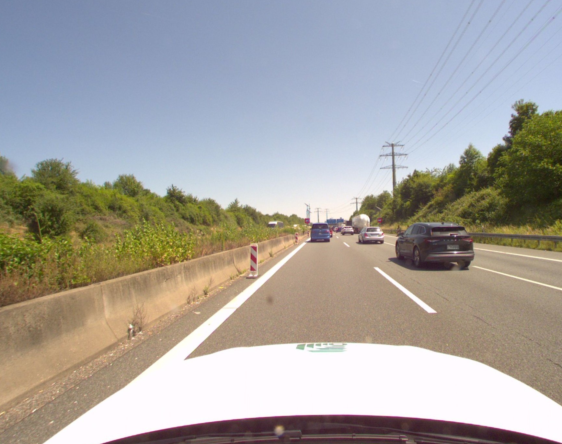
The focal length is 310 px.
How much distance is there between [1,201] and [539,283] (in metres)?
39.6

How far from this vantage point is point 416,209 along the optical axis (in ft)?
205

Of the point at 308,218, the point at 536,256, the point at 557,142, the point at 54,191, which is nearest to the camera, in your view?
the point at 536,256

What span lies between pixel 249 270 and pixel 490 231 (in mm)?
21706

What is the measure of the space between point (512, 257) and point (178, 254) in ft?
43.7

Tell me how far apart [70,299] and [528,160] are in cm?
3165

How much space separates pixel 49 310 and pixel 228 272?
5.95 meters

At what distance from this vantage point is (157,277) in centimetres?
586

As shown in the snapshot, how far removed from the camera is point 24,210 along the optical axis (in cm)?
3295

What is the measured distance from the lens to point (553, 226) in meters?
16.1

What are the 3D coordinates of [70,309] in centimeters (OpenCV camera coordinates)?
(-238, 100, 393)

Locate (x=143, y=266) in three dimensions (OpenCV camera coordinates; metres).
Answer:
(-2.36, 0.77, 5.84)

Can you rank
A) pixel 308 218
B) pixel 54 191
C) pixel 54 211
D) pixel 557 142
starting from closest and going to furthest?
pixel 557 142 → pixel 54 211 → pixel 54 191 → pixel 308 218

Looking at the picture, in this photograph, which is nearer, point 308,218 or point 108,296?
point 108,296

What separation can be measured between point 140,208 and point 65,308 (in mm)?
49082

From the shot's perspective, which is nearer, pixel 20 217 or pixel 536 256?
pixel 536 256

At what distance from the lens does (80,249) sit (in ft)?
16.5

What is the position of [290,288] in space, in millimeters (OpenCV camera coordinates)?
(273, 1620, 7731)

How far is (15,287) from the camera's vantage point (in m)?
3.53

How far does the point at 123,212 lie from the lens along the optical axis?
46069mm

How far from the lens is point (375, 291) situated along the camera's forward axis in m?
7.03

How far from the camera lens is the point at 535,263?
34.7 ft
